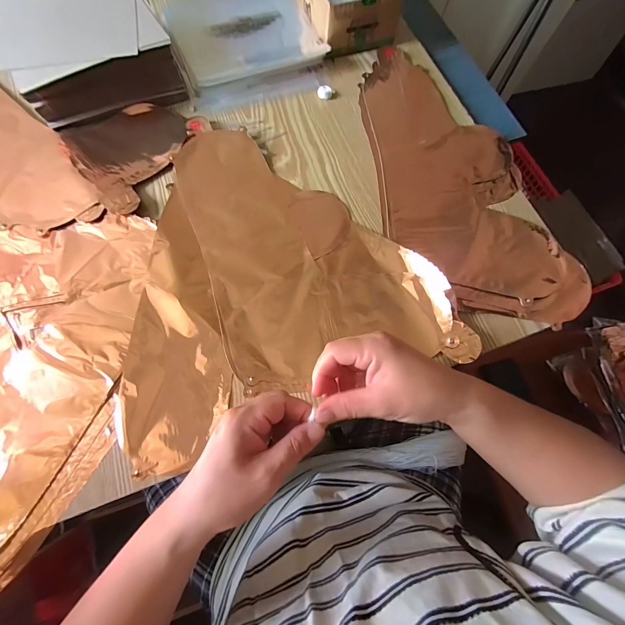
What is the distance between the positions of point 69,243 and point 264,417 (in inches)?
14.14

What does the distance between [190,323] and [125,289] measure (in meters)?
0.10

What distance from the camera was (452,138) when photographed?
0.47m

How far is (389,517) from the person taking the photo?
0.34 m

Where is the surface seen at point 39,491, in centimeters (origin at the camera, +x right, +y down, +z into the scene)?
(-27.1, 17.9, 30.7)

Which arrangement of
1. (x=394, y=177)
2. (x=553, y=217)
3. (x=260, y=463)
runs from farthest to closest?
1. (x=553, y=217)
2. (x=394, y=177)
3. (x=260, y=463)

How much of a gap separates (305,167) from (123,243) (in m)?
0.27

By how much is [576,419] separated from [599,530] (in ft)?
1.69

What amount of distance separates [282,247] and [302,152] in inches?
6.42

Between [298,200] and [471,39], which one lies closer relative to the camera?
[298,200]

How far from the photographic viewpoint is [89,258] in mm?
388

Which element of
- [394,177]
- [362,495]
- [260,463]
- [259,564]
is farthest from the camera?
[394,177]

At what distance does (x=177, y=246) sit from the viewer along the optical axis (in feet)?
1.29

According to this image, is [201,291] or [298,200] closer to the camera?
[201,291]

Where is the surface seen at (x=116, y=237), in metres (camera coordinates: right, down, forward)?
(-0.250, -0.095, 0.392)

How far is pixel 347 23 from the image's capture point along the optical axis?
1.557 feet

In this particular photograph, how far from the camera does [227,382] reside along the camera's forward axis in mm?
345

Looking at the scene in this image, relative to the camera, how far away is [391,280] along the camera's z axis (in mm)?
384

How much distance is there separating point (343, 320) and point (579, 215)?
727 mm

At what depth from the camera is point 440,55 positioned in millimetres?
556

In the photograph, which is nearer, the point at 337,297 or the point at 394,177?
the point at 337,297

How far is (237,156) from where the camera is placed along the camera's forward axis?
432 mm

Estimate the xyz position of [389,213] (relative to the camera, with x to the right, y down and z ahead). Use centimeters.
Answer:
(10.6, -13.6, 42.5)
